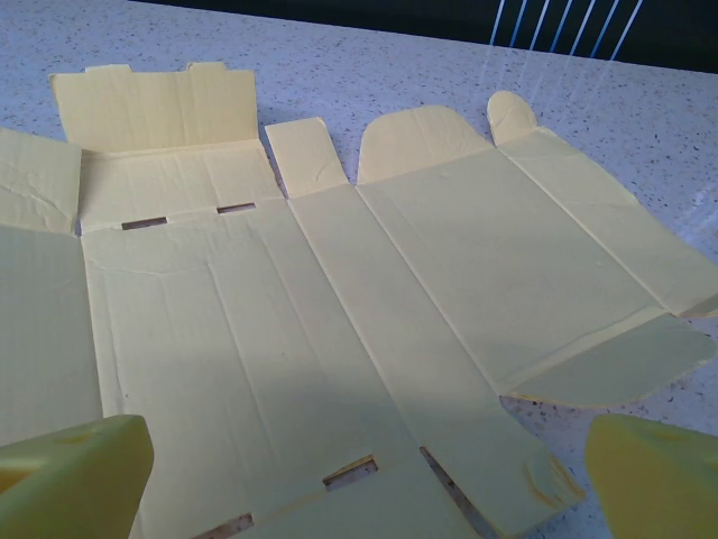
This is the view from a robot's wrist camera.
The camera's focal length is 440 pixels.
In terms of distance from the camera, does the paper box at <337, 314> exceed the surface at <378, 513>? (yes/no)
Yes.
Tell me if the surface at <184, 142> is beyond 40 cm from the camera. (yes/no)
No.
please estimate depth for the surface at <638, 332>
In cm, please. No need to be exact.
20 cm.
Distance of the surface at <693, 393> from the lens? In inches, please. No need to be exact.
7 in.
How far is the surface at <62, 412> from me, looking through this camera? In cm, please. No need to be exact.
16 cm.
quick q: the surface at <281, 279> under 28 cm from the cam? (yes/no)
Yes.
